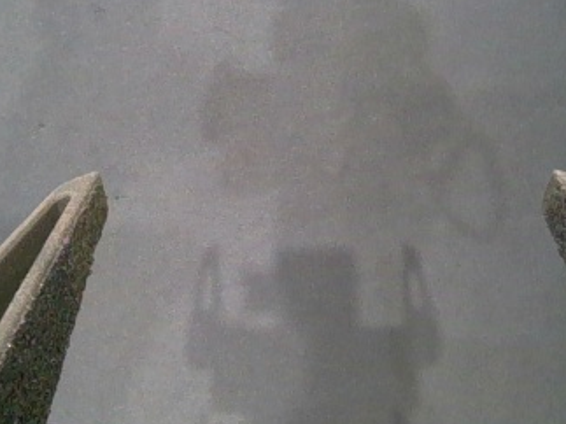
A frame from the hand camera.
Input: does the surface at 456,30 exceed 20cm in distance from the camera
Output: yes
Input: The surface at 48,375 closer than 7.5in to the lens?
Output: yes
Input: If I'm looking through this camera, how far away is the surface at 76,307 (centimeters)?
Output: Somewhere near 10.8cm.
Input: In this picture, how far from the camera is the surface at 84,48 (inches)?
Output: Roughly 12.2in from the viewpoint.
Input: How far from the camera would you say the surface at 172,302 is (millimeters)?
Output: The depth is 306mm.
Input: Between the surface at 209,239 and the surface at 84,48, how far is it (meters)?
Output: 0.126m or so.
